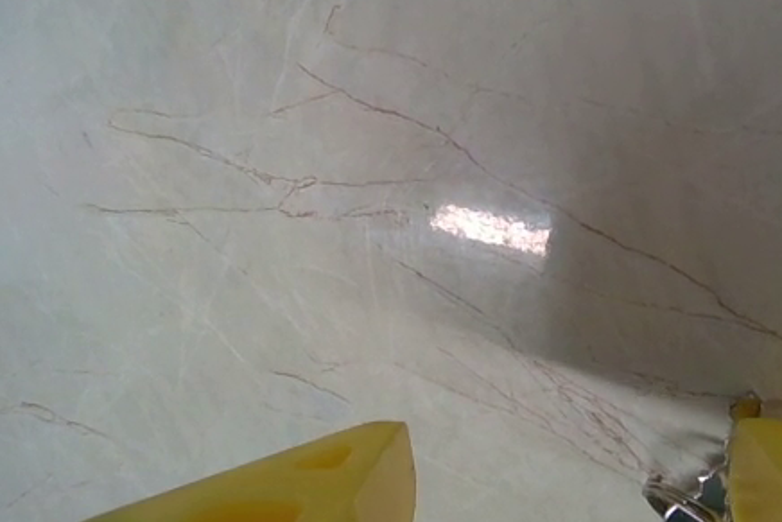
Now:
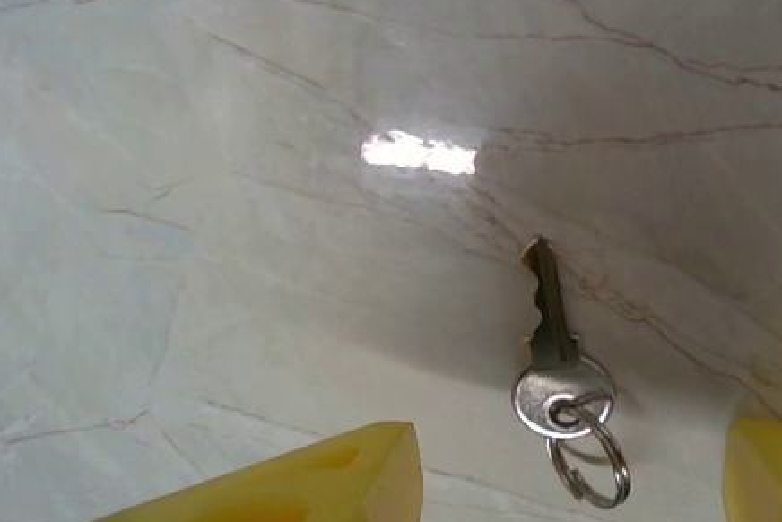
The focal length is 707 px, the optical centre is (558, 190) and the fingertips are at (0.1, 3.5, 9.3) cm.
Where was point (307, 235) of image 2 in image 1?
[451, 423]
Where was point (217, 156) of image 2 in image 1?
[384, 349]
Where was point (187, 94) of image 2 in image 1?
[368, 299]
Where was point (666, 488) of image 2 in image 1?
out of view
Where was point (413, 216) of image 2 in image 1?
[549, 425]
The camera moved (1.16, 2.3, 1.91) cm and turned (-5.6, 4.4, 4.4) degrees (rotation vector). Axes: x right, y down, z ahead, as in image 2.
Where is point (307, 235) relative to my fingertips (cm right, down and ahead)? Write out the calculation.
In image 1: (451, 423)
Lens distortion: small
Corrected for the turn = (451, 423) rotated by (5.6, -4.4, -4.4) degrees = (414, 361)
Disparity in y = 361 - 235 = 126 px
Pixels from centre = 361 - 190 = 171 px
Depth = (focal length * move down - pixels from centre * move ahead) / disparity = (707 * 2.3 - 171 * 1.91) / 126 = (1626.1 - 326.61) / 126 = 1299.49 / 126 = 10.3 cm
Right of the camera = (x - centre x) * depth / focal length = (307 - 558) * 10.3 / 707 = -3.7 cm
Down from the camera = (y - centre y) * depth / focal length = (235 - 190) * 10.3 / 707 = 0.7 cm
From the fingertips = (right, down, depth) - fingertips = (-3.7, 0.7, 10.3) - (0.1, 3.5, 9.3) = (-3.8, -2.8, 1.0) cm
Between the fingers? no
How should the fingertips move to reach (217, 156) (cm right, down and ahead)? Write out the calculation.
In image 1: (384, 349)
Lens distortion: small
Corrected for the turn = (384, 349) rotated by (5.6, -4.4, -4.4) degrees = (339, 295)
Disparity in y = 295 - 156 = 139 px
Pixels from centre = 295 - 190 = 105 px
Depth = (focal length * move down - pixels from centre * move ahead) / disparity = (707 * 2.3 - 105 * 1.91) / 139 = (1626.1 - 200.55) / 139 = 1425.55 / 139 = 10.3 cm
Right of the camera = (x - centre x) * depth / focal length = (217 - 558) * 10.3 / 707 = -5.0 cm
Down from the camera = (y - centre y) * depth / focal length = (156 - 190) * 10.3 / 707 = -0.5 cm
From the fingertips = (right, down, depth) - fingertips = (-5.0, -0.5, 10.3) - (0.1, 3.5, 9.3) = (-5.1, -4.0, 1.0) cm
Between the fingers? no
